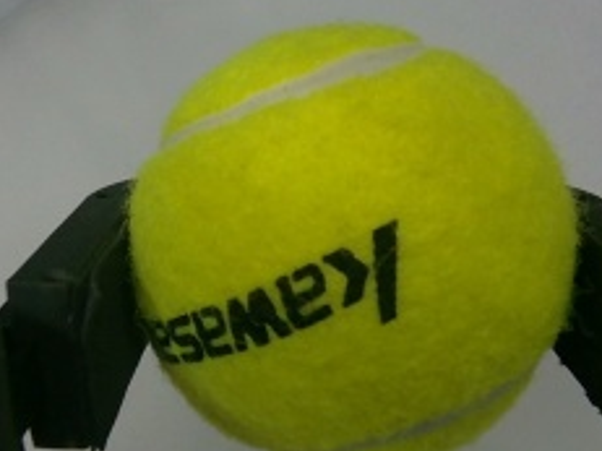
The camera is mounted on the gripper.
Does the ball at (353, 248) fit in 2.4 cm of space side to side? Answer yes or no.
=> no
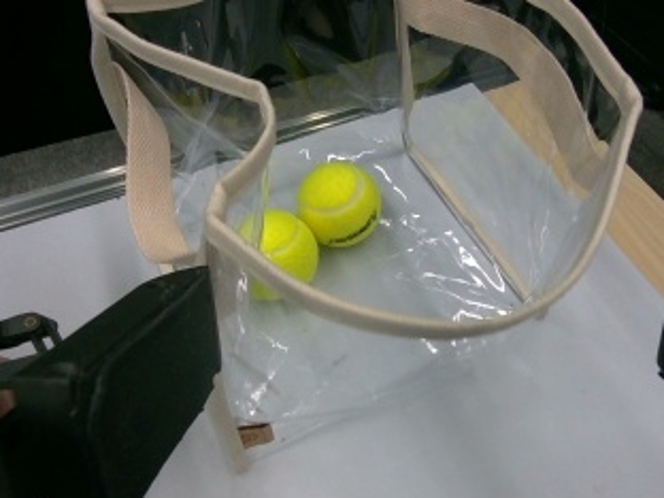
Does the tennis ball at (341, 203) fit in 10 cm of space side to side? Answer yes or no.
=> yes
